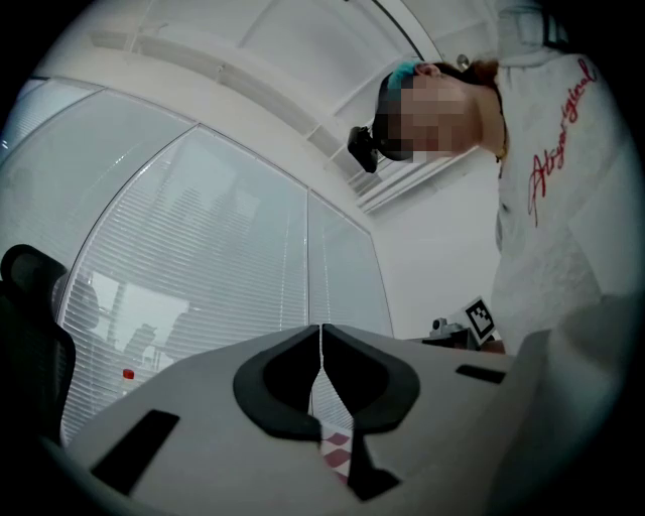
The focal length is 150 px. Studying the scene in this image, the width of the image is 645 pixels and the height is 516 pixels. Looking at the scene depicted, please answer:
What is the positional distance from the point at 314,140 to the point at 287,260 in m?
1.99

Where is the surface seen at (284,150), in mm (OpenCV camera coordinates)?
(-383, -1097, 1375)

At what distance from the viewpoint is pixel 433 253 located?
148.3 cm

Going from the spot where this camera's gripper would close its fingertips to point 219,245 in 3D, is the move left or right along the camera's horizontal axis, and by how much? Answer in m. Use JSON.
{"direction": "left", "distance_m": 0.492}

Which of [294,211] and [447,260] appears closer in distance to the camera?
[294,211]

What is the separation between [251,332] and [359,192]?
7.883 ft

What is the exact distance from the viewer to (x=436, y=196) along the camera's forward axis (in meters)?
1.66

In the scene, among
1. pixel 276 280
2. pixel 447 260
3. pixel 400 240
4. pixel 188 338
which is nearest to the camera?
pixel 188 338

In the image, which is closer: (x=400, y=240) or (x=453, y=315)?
(x=453, y=315)

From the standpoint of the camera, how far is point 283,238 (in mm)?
947

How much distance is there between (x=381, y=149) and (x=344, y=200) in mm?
1712

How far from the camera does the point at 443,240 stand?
1.45 metres

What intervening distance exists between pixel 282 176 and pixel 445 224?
1853mm

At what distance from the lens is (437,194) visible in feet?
5.45

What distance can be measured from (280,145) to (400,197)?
1.77 m

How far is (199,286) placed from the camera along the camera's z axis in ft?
1.69

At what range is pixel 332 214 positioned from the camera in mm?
1503

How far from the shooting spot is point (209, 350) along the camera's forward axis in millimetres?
443

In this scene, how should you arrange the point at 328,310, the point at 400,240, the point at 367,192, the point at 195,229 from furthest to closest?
the point at 367,192
the point at 400,240
the point at 328,310
the point at 195,229

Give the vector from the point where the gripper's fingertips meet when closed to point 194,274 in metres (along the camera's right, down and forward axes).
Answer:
(-0.532, 0.025, 0.405)

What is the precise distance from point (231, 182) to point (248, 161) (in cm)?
31.3

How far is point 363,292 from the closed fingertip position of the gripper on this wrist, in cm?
130.8

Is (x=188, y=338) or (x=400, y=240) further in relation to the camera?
(x=400, y=240)

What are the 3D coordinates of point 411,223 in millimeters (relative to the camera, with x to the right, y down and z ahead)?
(1175, -424, 1789)

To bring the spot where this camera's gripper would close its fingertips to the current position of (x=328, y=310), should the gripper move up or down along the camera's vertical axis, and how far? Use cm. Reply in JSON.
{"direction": "down", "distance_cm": 30.8}

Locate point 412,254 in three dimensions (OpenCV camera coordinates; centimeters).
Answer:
(108.4, -1.4, 164.8)

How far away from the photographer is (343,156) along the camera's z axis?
2105mm
